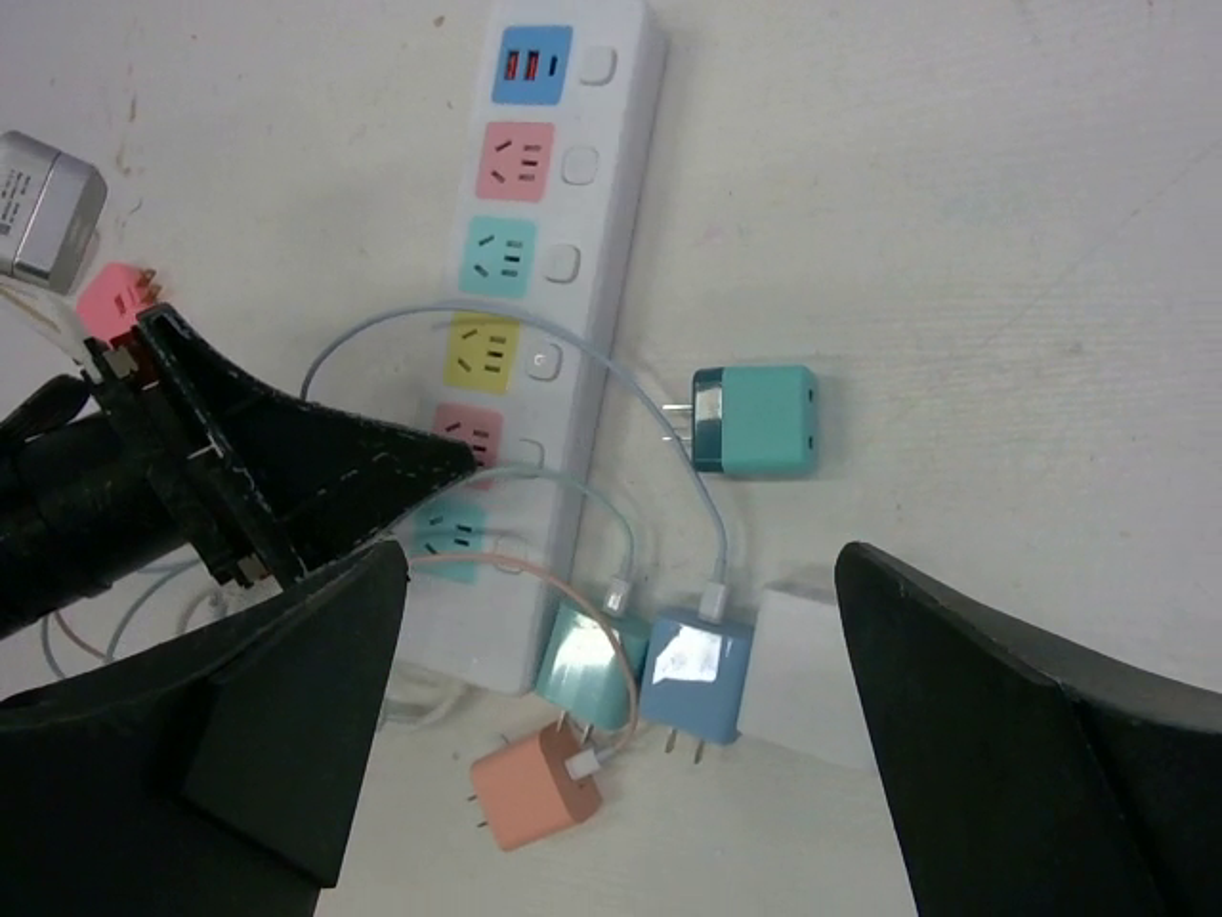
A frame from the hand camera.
Could you tell me the width of the teal plug @ (753,411)?
(A) 8 cm
(B) 5 cm

B

When you look at this photo, can you tell me which of the two, the socket @ (516,157) or the teal plug @ (753,411), is positioned farther away from the camera that took it?
(A) the teal plug
(B) the socket

B

